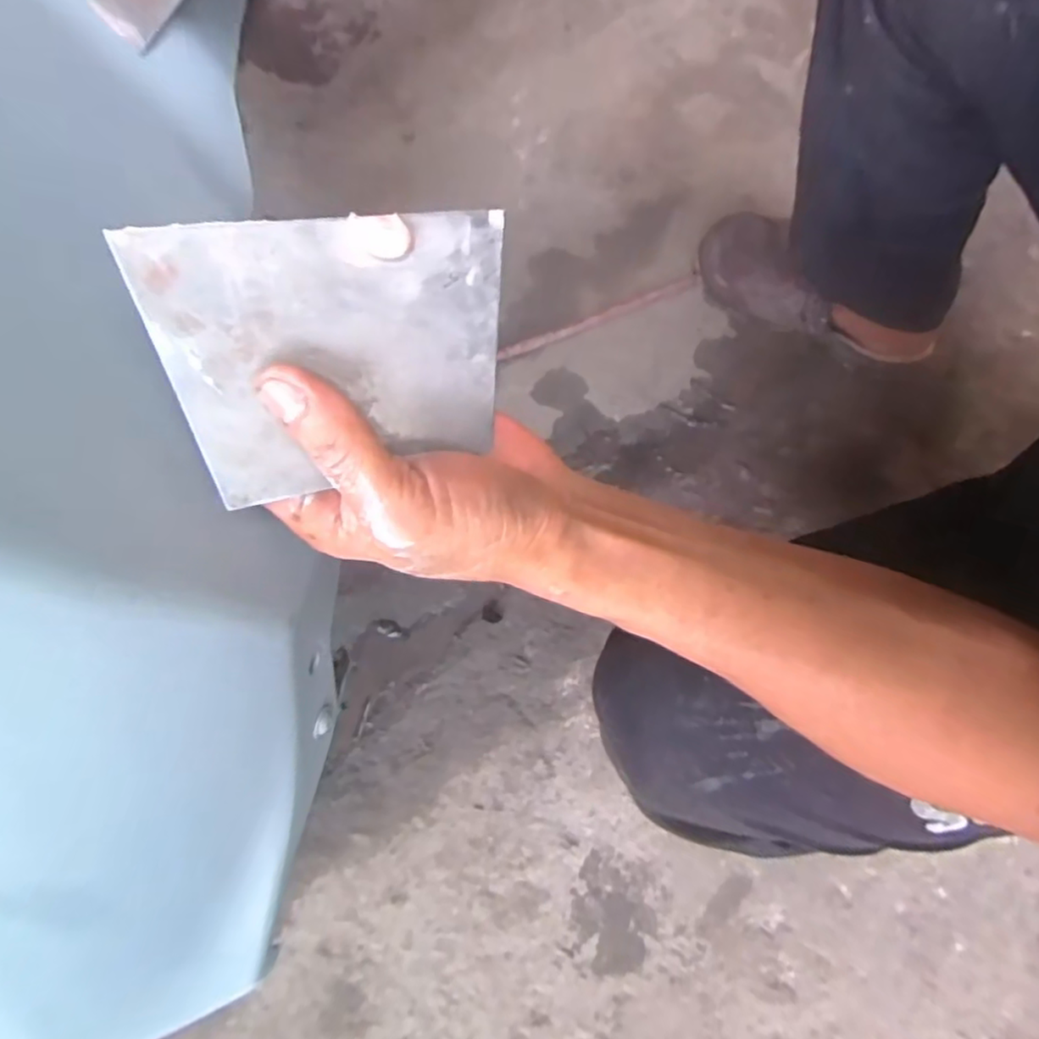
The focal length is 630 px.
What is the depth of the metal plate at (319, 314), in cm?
22.1
